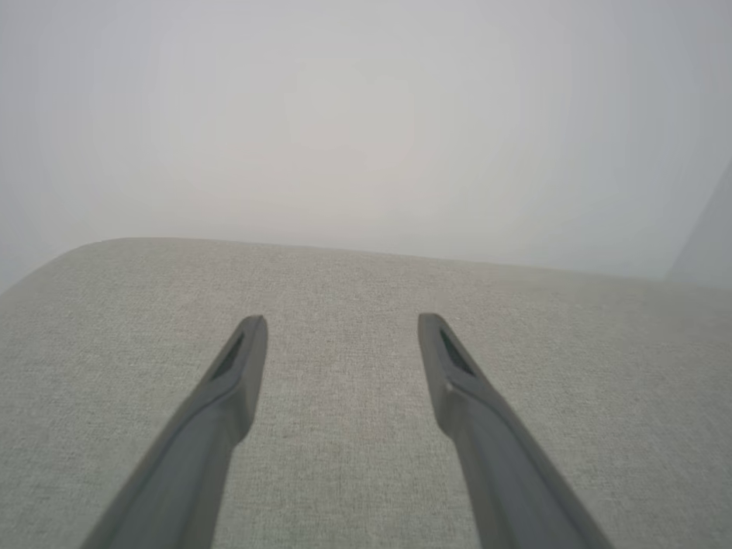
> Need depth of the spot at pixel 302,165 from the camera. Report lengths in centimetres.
60.6
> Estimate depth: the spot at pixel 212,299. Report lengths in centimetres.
36.3
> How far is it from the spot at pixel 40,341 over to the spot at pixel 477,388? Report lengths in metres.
0.361
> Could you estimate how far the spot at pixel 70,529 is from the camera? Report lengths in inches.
7.1
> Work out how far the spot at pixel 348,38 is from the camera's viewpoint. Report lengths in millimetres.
520
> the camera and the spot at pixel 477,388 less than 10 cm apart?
yes
